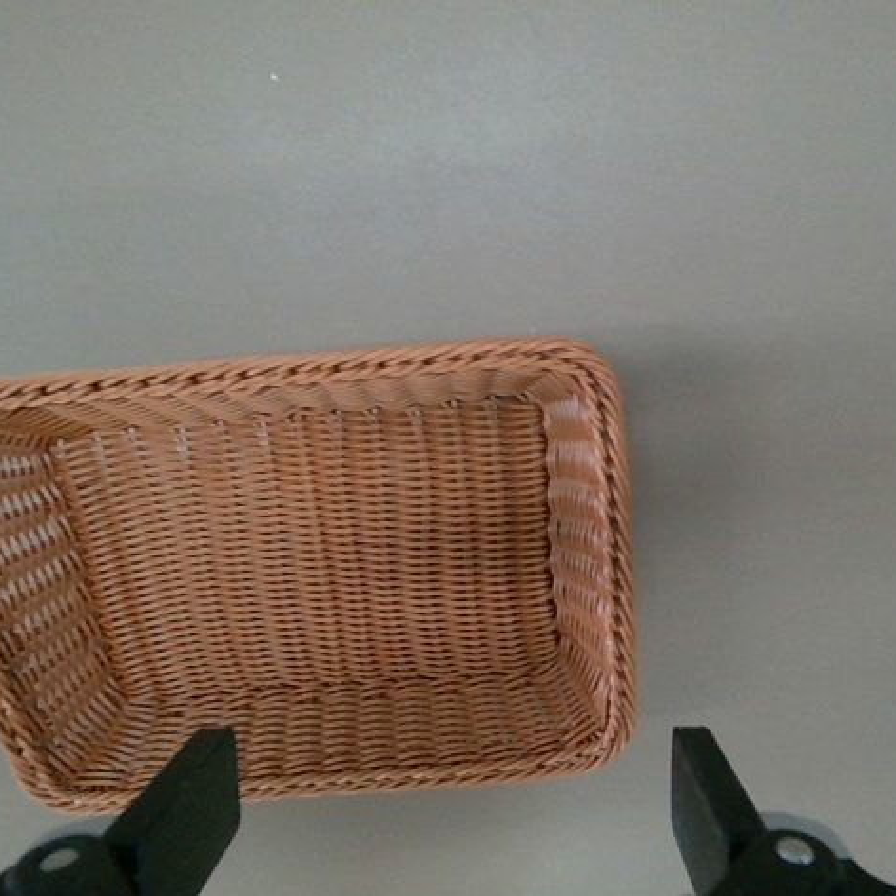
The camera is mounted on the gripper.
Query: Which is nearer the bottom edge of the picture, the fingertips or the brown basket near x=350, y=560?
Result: The fingertips
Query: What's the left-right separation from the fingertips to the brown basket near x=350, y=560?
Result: Left: 7.8 centimetres
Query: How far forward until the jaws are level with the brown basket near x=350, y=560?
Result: 26.3 centimetres
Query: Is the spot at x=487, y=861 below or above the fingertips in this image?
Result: Below
